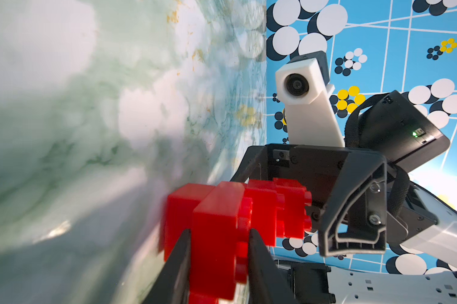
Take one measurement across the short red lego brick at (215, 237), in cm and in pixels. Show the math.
Actual size: about 2.0 cm
Edge pixels: (191, 234), (237, 241)
Size in pixels = sqrt((237 - 191)^2 + (241 - 234)^2) = 47 px
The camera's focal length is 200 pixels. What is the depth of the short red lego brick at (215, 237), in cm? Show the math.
Depth = focal length * actual size / size in pixels = 200 * 2.0 / 47 = 8.5 cm
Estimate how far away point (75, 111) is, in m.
0.063
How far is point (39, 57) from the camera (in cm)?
5.4
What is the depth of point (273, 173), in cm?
21.8
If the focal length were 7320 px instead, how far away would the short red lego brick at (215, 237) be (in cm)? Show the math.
Depth = focal length * actual size / size in pixels = 7320 * 2.0 / 47 = 311.5 cm
